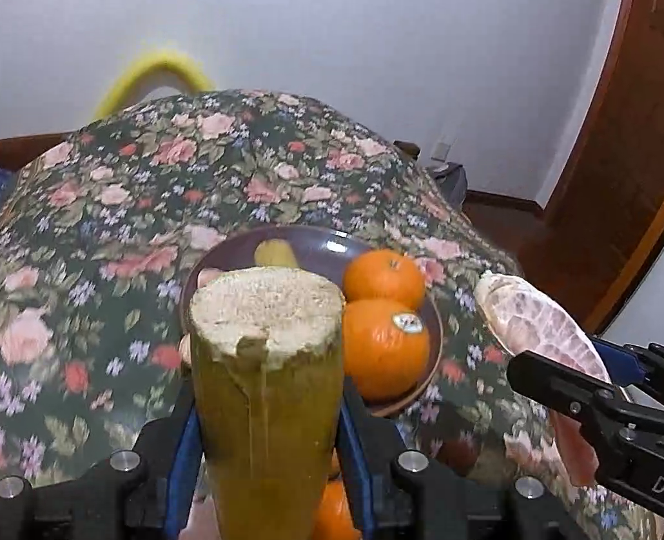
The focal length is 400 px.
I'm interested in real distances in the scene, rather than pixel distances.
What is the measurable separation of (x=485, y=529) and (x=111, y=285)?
287 millimetres

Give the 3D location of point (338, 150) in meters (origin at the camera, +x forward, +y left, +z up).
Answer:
(0.613, -0.013, 0.190)

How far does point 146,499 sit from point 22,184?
599 millimetres

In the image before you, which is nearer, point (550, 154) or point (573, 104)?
point (573, 104)

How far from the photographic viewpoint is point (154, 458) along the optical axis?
7.3 cm

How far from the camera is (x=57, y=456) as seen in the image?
15.5cm

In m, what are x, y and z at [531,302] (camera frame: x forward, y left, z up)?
(0.172, -0.096, -0.014)

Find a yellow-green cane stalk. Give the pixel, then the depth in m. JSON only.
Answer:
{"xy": [267, 406], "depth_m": 0.077}

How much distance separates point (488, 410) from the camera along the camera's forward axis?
260 millimetres

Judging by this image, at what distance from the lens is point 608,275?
1728mm

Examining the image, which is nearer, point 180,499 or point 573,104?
point 180,499

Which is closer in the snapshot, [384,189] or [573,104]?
[384,189]

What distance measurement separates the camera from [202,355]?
78 millimetres

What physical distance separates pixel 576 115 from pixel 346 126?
1957 millimetres

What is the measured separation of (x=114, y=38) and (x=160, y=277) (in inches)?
49.97

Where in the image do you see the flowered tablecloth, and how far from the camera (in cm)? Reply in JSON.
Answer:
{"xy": [13, 335], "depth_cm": 19.3}

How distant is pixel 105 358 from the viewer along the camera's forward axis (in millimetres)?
215

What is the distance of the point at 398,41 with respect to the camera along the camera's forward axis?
1.398 m

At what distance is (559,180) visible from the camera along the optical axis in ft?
6.723
